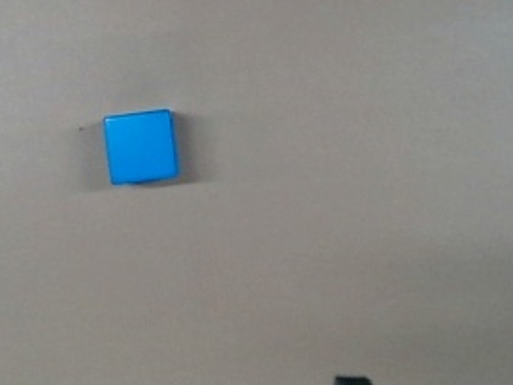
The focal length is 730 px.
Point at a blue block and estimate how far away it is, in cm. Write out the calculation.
Position in the image: (142, 153)
Endpoints: (137, 112), (145, 181)
Size in the image = √((145 - 137)² + (181 - 112)²) = 69 px
Real size ≈ 5.0 cm
Distance from the camera = focal length × real size / size in the image = 730 × 5.0 / 69 = 52.9 cm
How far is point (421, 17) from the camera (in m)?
0.569
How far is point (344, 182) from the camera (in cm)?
57.2
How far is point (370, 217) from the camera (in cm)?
57.1
